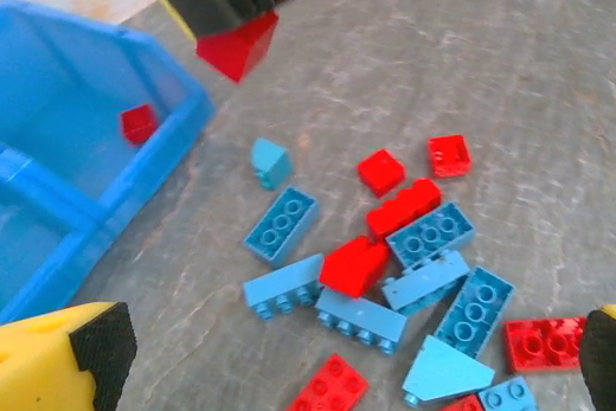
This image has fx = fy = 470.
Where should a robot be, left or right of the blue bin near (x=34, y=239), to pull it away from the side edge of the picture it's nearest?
right
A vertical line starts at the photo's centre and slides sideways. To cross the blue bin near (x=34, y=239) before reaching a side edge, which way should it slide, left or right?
left
